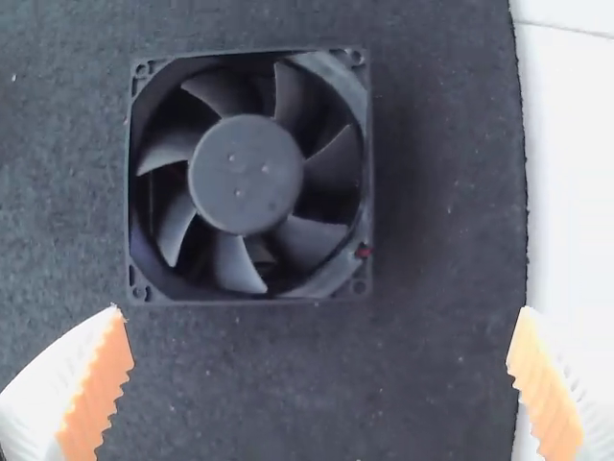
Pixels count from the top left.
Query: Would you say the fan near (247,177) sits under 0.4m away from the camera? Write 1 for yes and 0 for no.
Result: 1
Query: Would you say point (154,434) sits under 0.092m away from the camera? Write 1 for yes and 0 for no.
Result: 0
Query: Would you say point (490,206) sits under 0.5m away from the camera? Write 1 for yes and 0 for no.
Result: 1
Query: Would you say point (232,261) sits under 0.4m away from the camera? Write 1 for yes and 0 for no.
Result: 1
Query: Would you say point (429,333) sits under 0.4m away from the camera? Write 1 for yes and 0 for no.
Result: 1
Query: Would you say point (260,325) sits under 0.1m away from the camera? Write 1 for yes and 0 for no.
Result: 0
